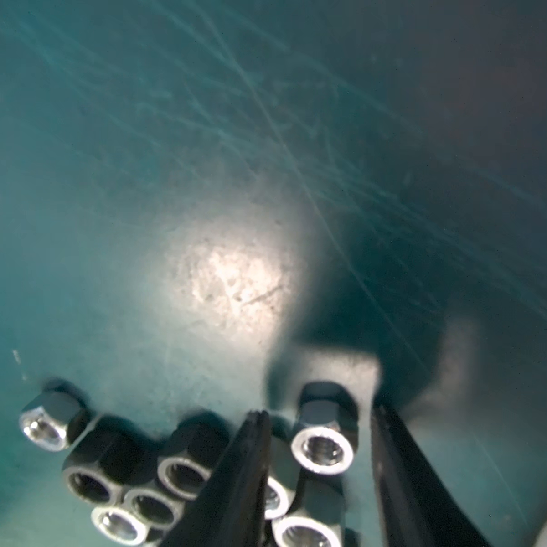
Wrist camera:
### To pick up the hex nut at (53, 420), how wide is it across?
20 mm

